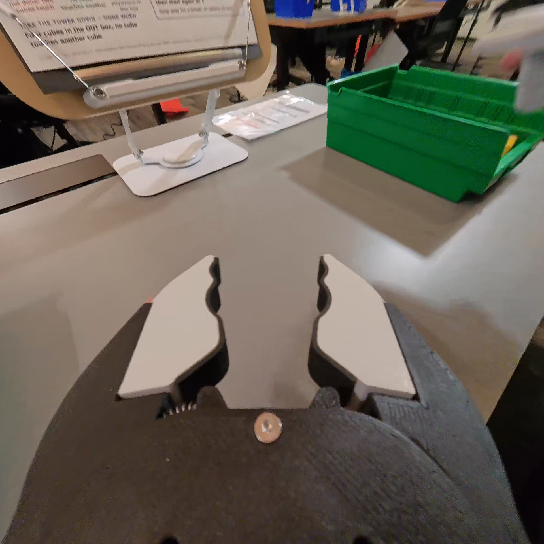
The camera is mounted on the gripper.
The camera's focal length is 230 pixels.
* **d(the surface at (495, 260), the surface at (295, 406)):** 29 centimeters
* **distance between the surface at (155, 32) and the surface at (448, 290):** 45 centimeters
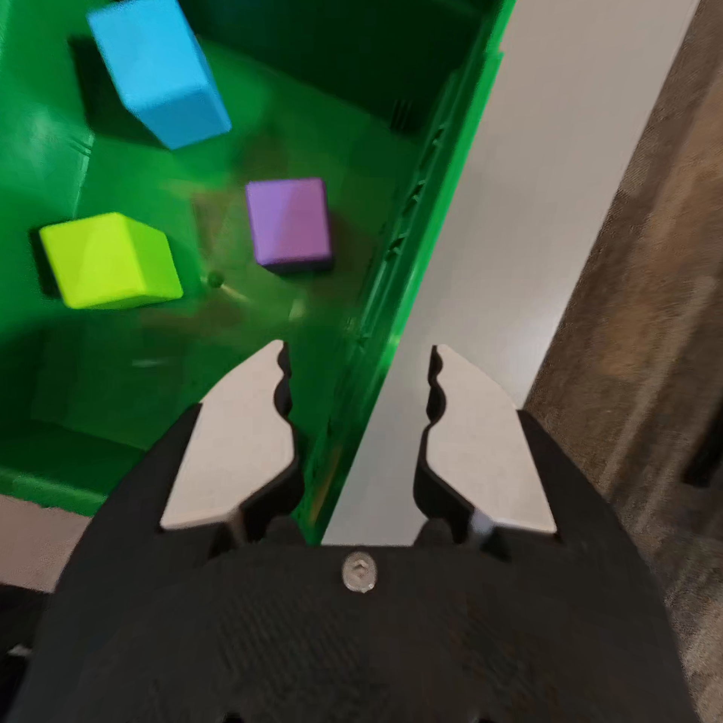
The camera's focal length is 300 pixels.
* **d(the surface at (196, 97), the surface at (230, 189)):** 5 centimeters
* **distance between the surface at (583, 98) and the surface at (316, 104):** 18 centimeters
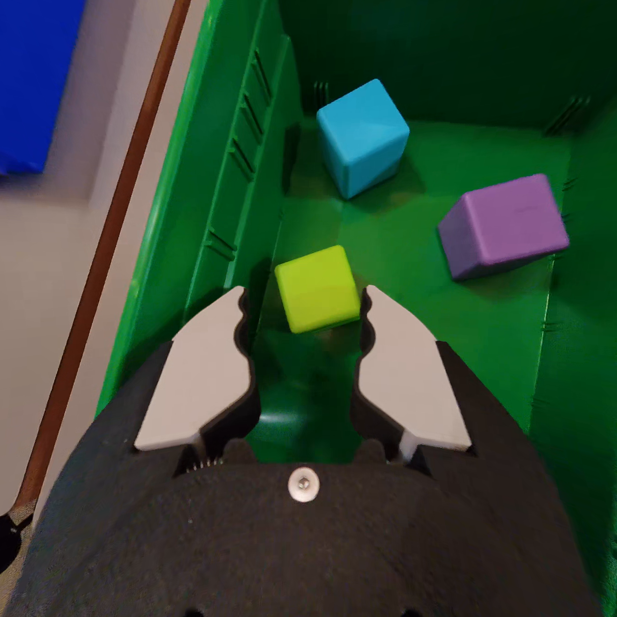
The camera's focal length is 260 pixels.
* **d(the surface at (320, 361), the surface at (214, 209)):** 12 centimeters
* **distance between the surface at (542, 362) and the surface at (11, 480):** 40 centimeters
